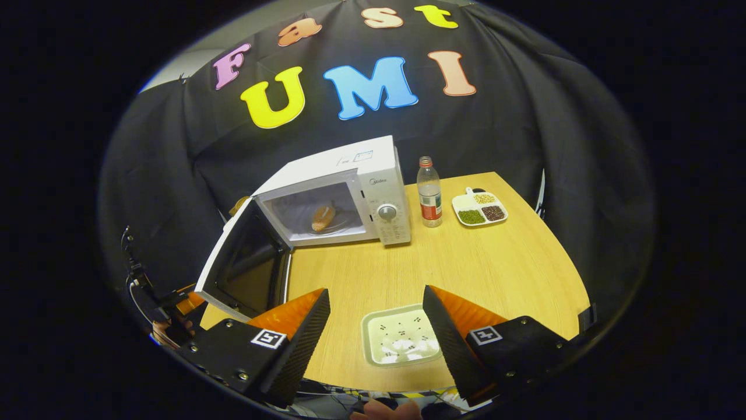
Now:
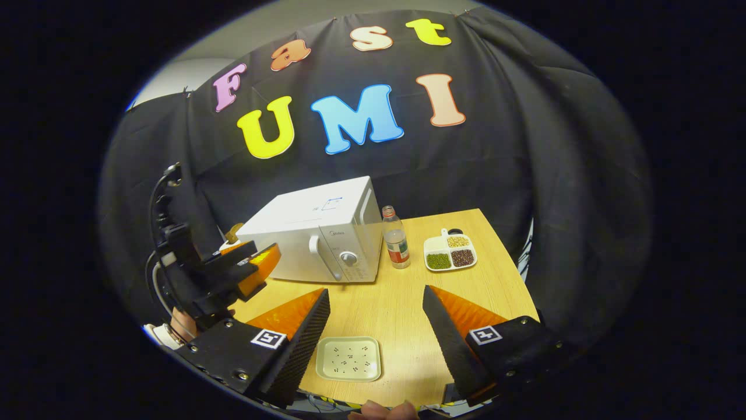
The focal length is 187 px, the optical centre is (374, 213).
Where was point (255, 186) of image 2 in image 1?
[258, 159]
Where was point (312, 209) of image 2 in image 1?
[341, 164]
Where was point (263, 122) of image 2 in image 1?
[270, 92]
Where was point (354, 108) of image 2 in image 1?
[368, 77]
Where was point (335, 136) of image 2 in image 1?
[349, 102]
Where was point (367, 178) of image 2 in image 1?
[390, 137]
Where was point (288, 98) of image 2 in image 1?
[298, 68]
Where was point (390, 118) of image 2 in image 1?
[404, 87]
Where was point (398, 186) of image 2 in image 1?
[414, 150]
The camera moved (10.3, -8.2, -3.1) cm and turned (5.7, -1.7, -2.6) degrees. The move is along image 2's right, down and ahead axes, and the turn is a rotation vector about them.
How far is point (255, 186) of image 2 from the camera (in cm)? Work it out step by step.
Same point in image 1: (258, 159)
Lens distortion: too large to triangulate
Depth ≈ 82.8 cm
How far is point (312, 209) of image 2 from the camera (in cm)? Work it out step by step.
Same point in image 1: (341, 164)
Lens distortion: too large to triangulate
Depth ≈ 47.0 cm
